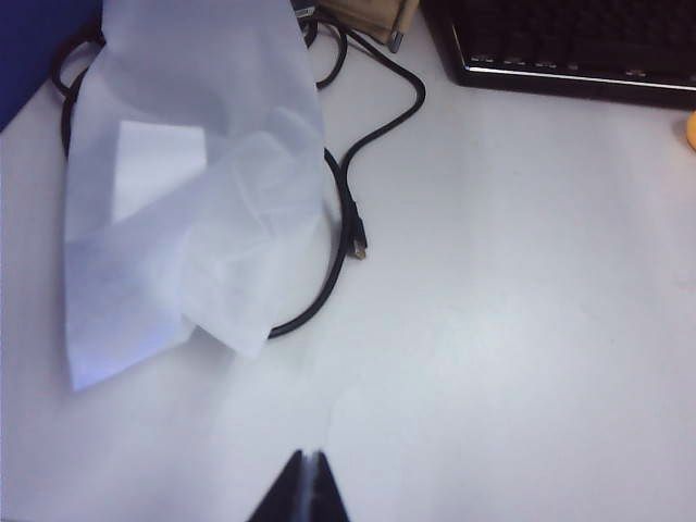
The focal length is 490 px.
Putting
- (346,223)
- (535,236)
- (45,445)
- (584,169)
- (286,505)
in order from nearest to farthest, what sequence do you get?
(286,505), (45,445), (346,223), (535,236), (584,169)

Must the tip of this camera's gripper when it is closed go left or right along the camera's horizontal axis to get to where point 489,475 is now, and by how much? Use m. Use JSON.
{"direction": "right", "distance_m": 0.059}

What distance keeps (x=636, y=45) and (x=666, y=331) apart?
0.229 m

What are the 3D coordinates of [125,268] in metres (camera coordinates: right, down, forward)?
(-0.076, 0.002, 0.163)

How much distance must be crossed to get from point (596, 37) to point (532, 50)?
5.3cm

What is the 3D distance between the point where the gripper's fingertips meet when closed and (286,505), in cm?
1.6

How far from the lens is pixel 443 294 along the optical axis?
0.234m

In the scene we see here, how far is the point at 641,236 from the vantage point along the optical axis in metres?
0.284

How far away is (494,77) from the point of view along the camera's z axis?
0.345m

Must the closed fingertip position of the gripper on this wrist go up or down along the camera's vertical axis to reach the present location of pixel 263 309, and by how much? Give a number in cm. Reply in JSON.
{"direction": "up", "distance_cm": 2.1}

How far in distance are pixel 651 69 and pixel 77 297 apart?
39.5 centimetres

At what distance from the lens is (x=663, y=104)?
1.260ft

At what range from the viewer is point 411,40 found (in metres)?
0.382

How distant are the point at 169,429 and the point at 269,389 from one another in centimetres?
3.7

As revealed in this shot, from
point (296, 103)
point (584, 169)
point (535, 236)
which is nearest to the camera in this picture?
point (296, 103)

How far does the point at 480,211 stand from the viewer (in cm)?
27.4

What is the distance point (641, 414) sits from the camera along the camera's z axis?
8.33 inches

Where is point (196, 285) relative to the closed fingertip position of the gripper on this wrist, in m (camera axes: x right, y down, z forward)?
(-0.045, -0.030, 0.073)

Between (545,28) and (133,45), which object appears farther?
(545,28)

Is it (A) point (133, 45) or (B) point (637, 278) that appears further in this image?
(B) point (637, 278)

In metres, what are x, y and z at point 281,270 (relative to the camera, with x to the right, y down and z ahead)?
(-0.029, 0.003, 0.187)

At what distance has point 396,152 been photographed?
0.295 meters

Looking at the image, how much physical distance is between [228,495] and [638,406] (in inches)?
6.77

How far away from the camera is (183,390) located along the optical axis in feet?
0.613

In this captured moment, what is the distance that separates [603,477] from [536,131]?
0.734 ft

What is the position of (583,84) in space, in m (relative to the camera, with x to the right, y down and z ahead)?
(0.163, -0.128, 0.357)

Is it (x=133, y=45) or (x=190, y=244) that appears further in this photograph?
(x=133, y=45)
